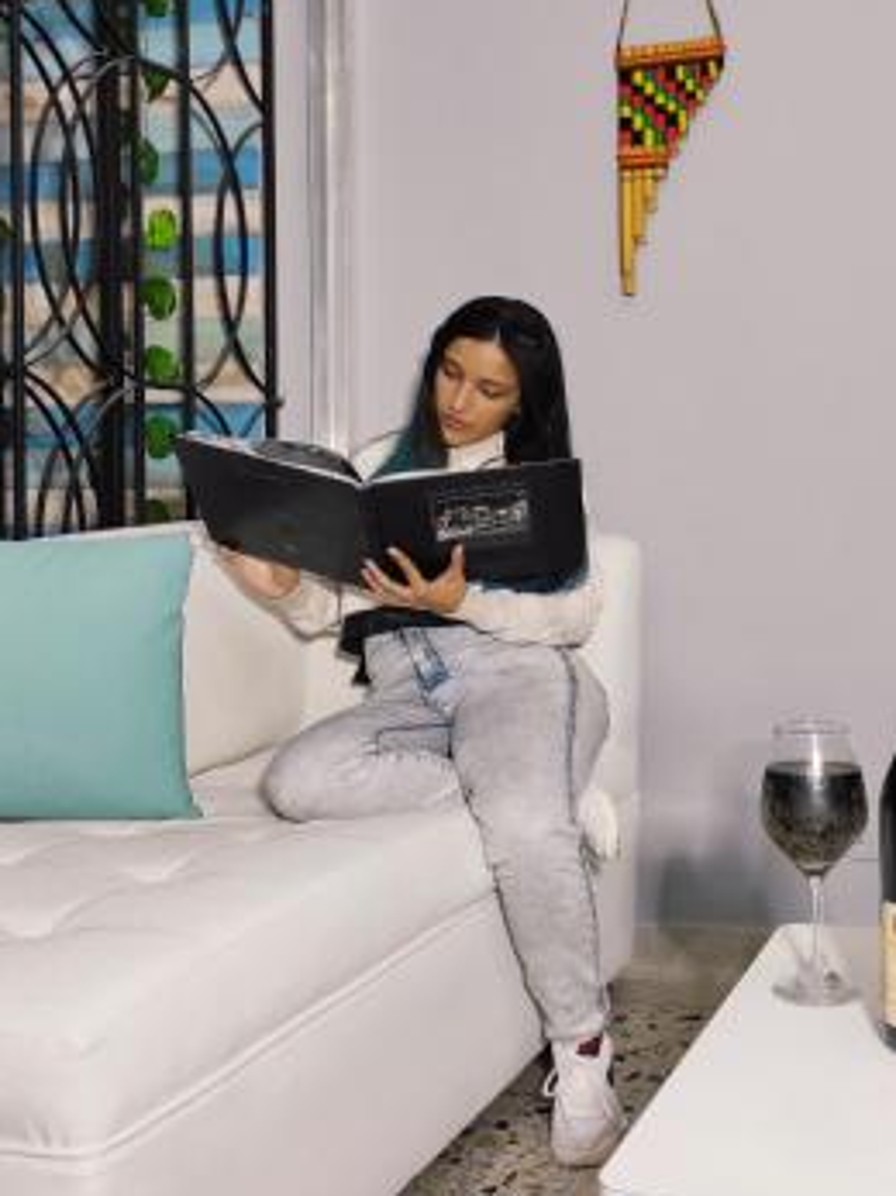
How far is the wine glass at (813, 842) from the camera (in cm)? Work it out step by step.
Edges: (813, 721), (813, 1006)
Real size ≈ 24.2 cm
Apparent size = 1006 - 721 = 285 px
Focal length ≈ 1720 px
Distance = focal length · real size / apparent size = 1720 · 24.2 / 285 = 146.0 cm
